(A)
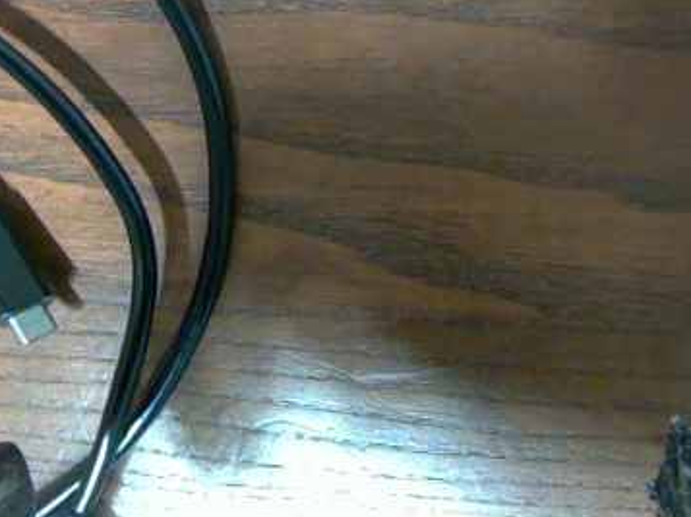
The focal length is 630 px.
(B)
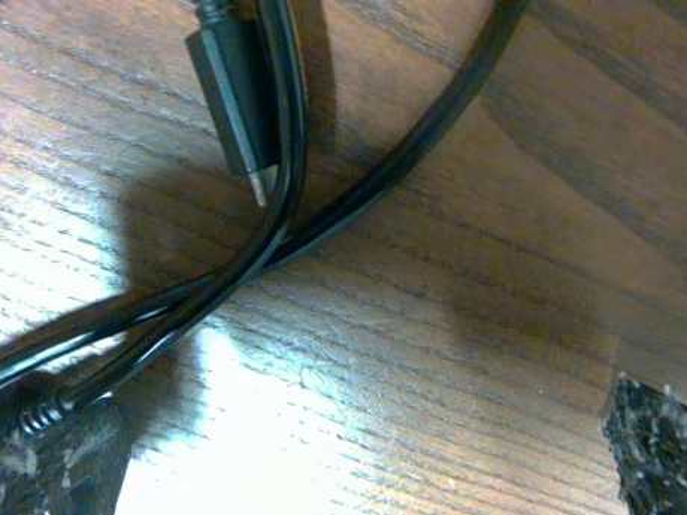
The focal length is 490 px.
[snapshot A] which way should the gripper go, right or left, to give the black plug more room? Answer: right
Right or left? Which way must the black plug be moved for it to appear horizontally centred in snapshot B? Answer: right
